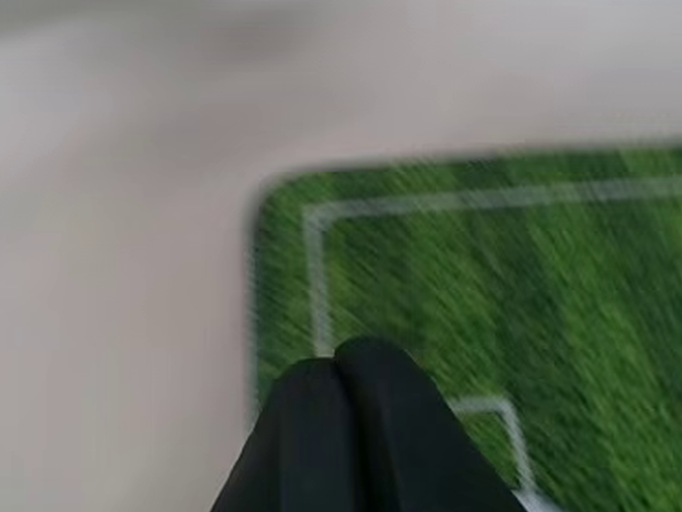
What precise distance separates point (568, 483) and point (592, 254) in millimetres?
50

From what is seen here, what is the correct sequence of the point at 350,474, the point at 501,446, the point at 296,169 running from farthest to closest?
the point at 296,169, the point at 501,446, the point at 350,474

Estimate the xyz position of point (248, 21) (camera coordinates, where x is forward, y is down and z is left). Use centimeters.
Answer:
(20.9, -6.5, 2.6)

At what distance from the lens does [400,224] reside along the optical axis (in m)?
0.15

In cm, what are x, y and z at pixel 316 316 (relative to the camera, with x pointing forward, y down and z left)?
(13.5, 1.1, 0.5)

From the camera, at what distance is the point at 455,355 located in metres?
0.13

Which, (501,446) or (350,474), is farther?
(501,446)

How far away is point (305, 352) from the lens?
129mm

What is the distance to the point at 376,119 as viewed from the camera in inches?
6.98

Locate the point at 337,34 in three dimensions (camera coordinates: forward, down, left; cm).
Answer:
(20.2, -5.9, 0.1)

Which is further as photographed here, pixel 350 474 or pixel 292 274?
pixel 292 274

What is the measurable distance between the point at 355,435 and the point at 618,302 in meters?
0.08

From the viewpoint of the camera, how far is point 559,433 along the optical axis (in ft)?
0.40

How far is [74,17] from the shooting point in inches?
8.50

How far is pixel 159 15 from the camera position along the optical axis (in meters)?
0.21

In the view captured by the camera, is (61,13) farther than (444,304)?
Yes

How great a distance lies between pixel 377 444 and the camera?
0.07m

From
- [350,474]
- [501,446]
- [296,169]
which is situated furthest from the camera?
[296,169]

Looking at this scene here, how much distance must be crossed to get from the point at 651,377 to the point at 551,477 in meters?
0.03

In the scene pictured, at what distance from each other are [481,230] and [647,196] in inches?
1.44

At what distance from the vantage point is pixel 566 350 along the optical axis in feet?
0.43
